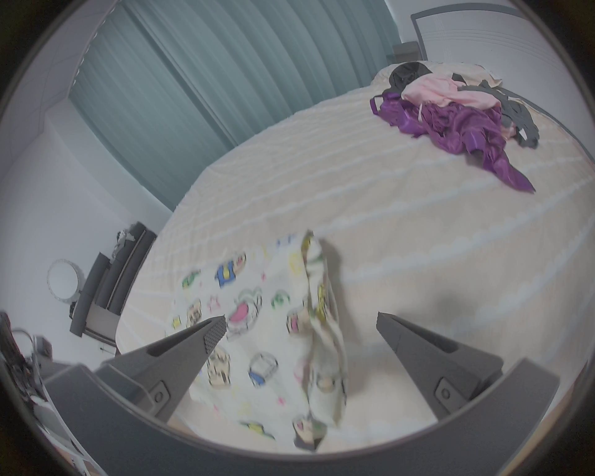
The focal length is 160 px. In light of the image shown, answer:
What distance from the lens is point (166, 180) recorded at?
160.6 centimetres

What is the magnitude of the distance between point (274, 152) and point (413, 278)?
1.922ft

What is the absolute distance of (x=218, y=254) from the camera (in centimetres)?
32.4

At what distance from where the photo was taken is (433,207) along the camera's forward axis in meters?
0.166

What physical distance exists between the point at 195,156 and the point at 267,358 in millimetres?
1931

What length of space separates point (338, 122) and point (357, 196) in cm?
41.5

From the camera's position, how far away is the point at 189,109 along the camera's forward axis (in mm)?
1044

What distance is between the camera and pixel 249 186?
456mm

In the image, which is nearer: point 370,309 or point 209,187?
point 370,309

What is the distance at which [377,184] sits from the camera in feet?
0.759

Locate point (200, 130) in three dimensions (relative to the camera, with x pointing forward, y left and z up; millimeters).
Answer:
(1215, 931, 1034)

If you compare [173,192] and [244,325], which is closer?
[244,325]

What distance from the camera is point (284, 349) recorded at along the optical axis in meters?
0.122

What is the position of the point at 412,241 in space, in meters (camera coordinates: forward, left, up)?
(0.159, -0.131, -0.003)

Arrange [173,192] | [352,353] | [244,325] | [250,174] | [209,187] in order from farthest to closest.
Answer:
[173,192]
[209,187]
[250,174]
[244,325]
[352,353]

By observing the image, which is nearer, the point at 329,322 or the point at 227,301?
the point at 329,322

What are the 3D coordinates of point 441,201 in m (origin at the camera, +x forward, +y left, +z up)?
(0.163, -0.189, 0.048)

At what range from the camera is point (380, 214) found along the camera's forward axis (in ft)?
0.653

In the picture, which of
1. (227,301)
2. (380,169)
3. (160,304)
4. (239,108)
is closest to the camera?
(227,301)

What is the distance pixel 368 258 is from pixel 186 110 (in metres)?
1.841

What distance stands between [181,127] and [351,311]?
193.9 cm

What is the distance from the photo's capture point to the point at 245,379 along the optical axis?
0.117 metres

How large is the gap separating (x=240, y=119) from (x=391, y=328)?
1656 millimetres
